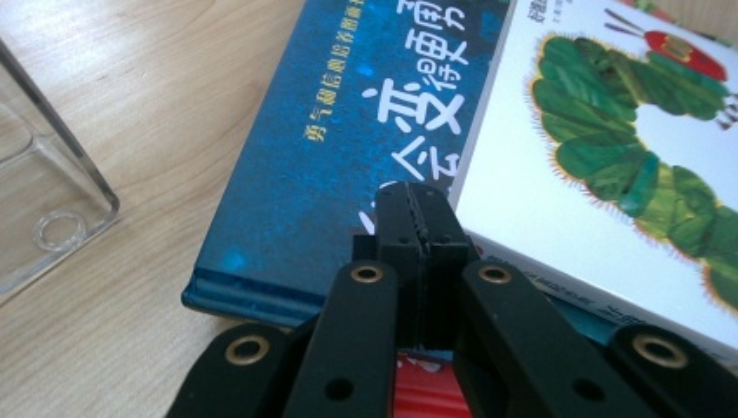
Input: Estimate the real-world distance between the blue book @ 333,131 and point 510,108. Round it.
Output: 0.07 meters
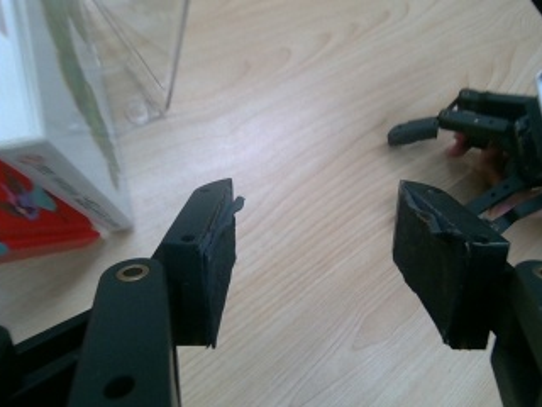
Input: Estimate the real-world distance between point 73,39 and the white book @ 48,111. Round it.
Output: 0.09 meters
